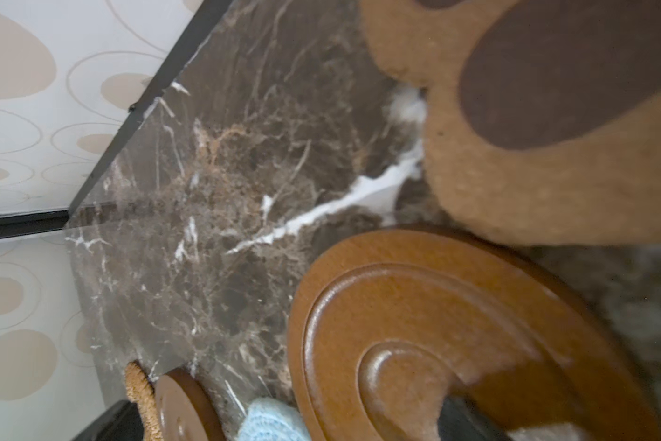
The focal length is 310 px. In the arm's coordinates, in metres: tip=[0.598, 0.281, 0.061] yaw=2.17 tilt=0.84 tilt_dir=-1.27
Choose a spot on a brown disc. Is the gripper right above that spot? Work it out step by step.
Brown disc: at (423, 315)
Going straight down, the gripper lands at: (347, 370)
Offset right in the image ≈ 0.025 m
Offset up in the image ≈ 0.029 m
Image right, in the arm's axes = (cos(yaw), sin(yaw)) = (cos(2.17), sin(2.17)) = (-0.564, 0.826)
Image up, in the arm's axes = (-sin(yaw), cos(yaw)) = (-0.826, -0.564)
Move = offset right * image right + offset up * image up = 0.025 * (-0.564, 0.826) + 0.029 * (-0.826, -0.564) = (-0.038, 0.004) m
Goal = tip + move = (0.598, 0.281) + (-0.038, 0.004) = (0.560, 0.285) m
Distance to move = sqrt((-0.038)^2 + 0.004^2) = 0.038 m
Lined up (within 0.02 m)? 0.038 >= 0.02, so no
